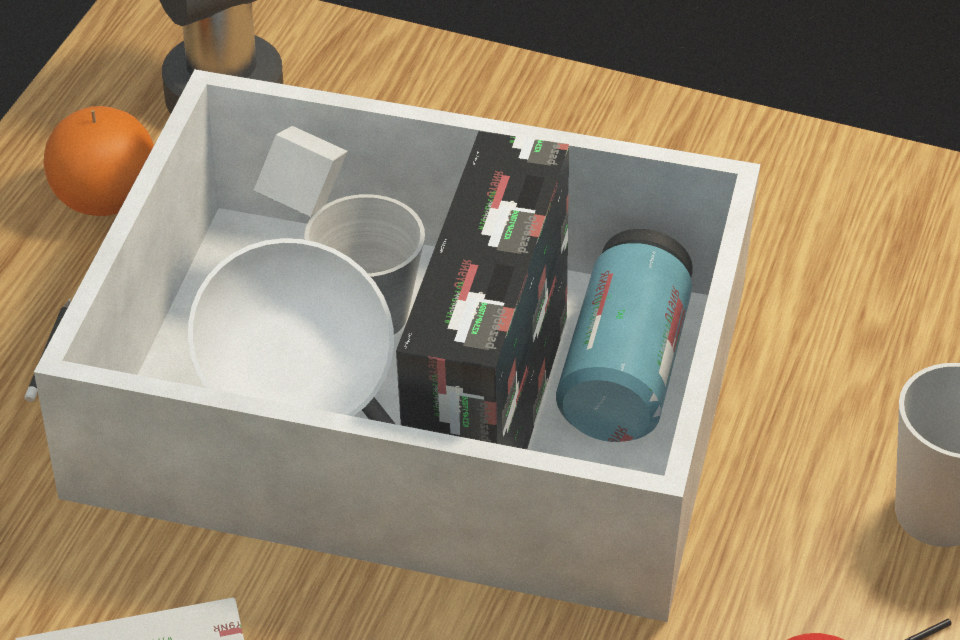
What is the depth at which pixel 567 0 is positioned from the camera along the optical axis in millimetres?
3249

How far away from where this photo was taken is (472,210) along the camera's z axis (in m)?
1.379

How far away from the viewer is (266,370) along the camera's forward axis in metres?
1.424

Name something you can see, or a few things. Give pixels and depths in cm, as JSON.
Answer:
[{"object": "jar", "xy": [626, 337], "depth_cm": 143.0}, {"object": "bowl", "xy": [292, 327], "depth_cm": 143.7}]

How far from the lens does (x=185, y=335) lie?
1.523 metres

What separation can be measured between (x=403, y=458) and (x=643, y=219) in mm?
305

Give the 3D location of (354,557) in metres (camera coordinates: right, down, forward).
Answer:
(-0.079, 0.150, 1.390)

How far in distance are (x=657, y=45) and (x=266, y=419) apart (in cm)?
195.4

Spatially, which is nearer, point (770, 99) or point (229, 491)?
point (229, 491)

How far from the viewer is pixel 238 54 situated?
1.649m

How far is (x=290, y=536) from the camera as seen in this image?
1.391 m

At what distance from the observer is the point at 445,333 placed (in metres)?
1.303

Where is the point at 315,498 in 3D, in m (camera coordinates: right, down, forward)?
(-0.102, 0.110, 1.358)

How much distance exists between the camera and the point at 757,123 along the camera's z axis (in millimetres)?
1694

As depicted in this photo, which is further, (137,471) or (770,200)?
(770,200)

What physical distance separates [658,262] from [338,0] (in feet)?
6.042

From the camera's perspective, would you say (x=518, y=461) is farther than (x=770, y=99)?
No

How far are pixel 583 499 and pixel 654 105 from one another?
19.61 inches
